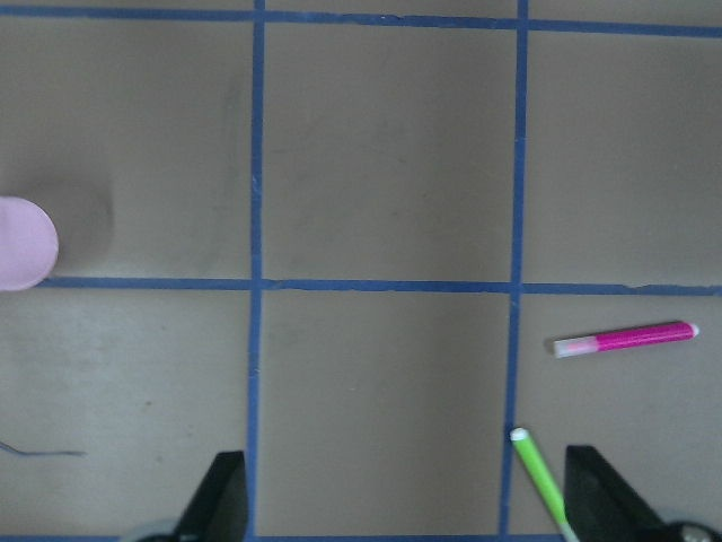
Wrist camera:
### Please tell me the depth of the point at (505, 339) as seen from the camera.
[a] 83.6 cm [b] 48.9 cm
[b] 48.9 cm

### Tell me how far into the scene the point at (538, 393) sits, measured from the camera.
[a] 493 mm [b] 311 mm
[a] 493 mm

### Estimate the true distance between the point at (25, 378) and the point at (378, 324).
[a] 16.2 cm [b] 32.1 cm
[b] 32.1 cm

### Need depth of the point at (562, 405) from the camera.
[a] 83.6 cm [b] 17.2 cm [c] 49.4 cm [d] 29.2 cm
[c] 49.4 cm

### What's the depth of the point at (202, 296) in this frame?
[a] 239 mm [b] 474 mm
[b] 474 mm

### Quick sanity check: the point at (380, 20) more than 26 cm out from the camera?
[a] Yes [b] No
[a] Yes

